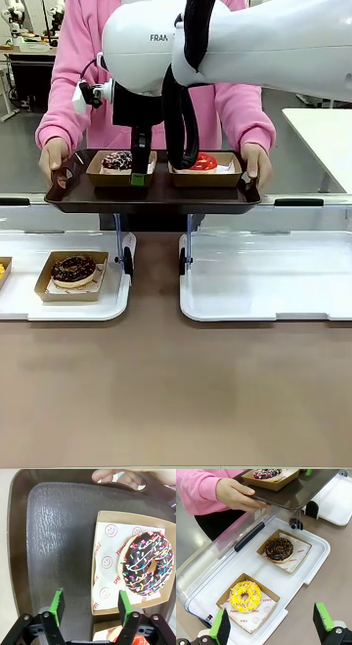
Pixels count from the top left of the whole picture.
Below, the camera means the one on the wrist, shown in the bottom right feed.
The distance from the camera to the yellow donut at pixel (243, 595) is 17.4 in.
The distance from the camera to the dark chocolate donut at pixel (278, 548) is 20.6 in.
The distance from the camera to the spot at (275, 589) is 18.2 in.
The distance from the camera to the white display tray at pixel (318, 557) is 19.8 in.
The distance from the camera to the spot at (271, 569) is 19.8 in.
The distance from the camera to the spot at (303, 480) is 16.7 in.
